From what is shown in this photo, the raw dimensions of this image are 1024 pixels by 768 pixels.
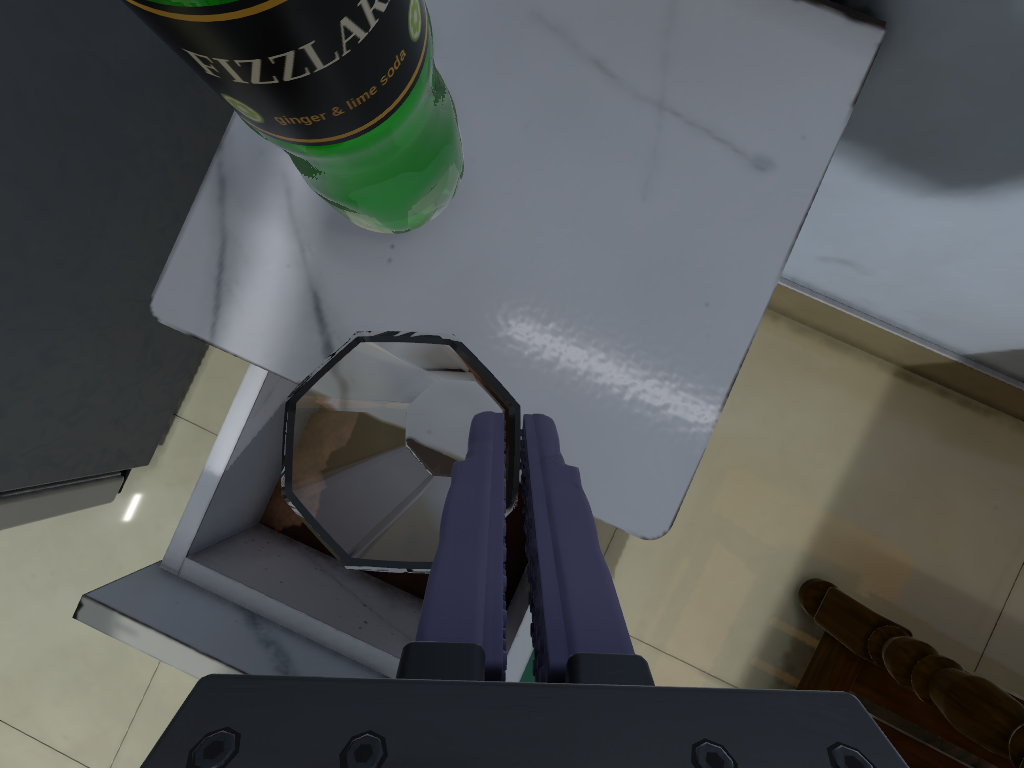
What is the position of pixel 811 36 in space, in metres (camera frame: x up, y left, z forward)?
(0.222, -0.191, 0.293)

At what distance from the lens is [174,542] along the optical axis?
386 millimetres

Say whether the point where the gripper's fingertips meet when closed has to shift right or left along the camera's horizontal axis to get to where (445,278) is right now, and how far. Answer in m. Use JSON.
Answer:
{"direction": "left", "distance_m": 0.043}

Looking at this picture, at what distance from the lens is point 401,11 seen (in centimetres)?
15.8

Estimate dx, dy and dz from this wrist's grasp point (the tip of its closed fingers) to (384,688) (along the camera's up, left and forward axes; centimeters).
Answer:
(-1.8, 1.5, -11.3)

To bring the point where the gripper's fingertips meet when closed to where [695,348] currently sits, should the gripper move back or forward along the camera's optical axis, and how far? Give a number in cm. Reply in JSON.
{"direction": "forward", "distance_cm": 12.3}

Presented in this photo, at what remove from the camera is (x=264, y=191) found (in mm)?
305

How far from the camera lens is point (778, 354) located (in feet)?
2.633

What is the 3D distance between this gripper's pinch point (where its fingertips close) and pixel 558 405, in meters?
0.129

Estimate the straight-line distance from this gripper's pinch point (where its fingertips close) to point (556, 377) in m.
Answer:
0.131

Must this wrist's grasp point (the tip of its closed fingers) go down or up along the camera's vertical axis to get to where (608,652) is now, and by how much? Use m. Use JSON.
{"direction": "down", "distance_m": 0.024}

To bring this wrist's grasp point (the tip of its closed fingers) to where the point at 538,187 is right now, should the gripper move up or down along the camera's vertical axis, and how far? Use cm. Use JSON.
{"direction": "up", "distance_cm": 14.6}

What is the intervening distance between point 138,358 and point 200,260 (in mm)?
532

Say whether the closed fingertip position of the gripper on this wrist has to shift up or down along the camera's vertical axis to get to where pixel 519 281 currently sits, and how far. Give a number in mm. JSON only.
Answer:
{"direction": "up", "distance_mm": 84}

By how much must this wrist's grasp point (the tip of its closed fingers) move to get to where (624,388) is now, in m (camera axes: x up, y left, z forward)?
(0.015, -0.071, 0.124)

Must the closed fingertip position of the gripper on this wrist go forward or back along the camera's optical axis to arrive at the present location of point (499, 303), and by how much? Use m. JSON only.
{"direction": "forward", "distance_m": 0.129}

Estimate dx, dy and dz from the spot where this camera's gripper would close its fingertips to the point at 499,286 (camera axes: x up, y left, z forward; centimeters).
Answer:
(8.1, 0.8, 12.9)

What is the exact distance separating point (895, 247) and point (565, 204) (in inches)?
17.94

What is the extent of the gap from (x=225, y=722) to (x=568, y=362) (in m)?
0.258

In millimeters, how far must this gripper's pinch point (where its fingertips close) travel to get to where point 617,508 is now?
152
